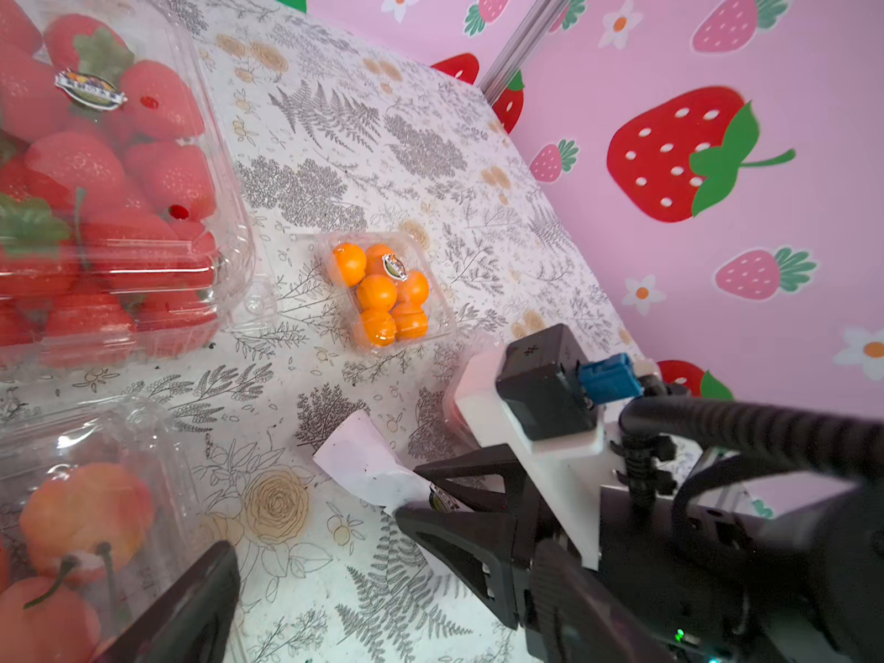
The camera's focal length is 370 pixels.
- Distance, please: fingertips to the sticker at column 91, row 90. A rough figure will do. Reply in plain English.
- About 10 in straight-line.
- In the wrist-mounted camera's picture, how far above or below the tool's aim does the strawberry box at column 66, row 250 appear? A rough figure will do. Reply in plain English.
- 2 in up.
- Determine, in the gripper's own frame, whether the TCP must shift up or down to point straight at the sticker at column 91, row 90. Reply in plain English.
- Go up.
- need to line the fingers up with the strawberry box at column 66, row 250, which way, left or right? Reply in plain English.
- Hmm, left.
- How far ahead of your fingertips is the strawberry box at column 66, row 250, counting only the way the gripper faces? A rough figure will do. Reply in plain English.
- Roughly 4 in ahead of the tips.
